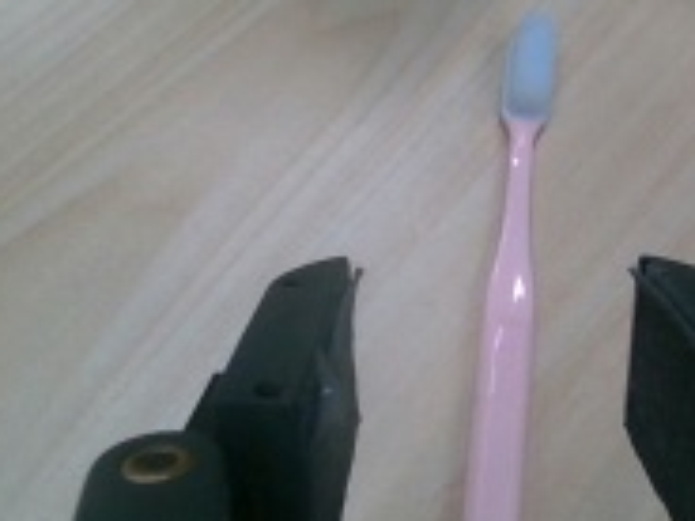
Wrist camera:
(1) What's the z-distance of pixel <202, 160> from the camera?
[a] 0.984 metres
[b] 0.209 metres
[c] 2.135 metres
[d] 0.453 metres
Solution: b
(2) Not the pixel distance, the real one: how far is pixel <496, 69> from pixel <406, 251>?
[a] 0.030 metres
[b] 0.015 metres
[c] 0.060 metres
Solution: c
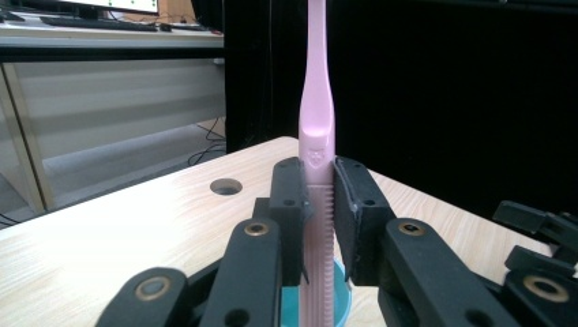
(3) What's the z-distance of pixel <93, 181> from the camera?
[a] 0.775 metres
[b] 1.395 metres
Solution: b
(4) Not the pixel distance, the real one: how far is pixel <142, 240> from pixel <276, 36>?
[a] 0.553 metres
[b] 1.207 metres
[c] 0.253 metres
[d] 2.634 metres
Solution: b
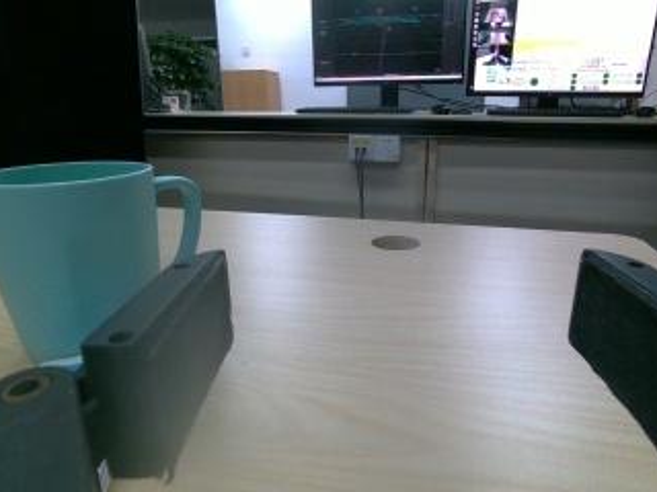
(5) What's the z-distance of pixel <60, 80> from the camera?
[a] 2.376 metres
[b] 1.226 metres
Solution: b
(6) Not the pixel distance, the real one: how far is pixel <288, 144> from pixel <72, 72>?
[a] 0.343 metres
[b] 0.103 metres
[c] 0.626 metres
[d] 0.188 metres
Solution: c
